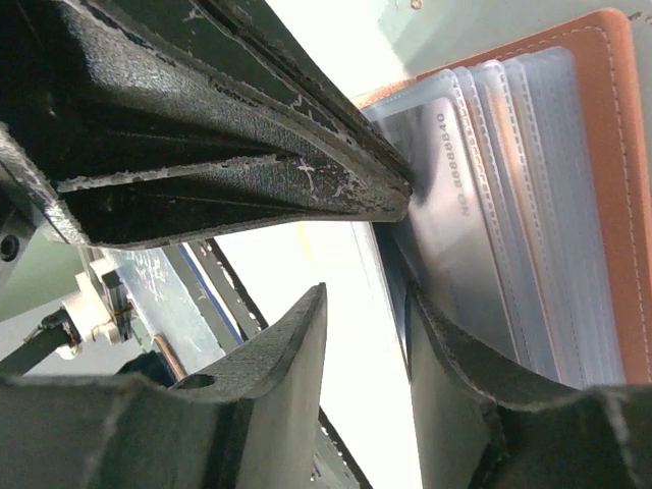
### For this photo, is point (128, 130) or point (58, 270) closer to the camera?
Comparing point (128, 130) and point (58, 270), the smaller distance from the camera belongs to point (128, 130).

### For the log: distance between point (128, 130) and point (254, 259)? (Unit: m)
As the crow flies, point (128, 130) to point (254, 259) is 0.201m.

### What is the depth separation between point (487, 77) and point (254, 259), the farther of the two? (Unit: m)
The front-to-back separation from point (487, 77) back to point (254, 259) is 0.208m.

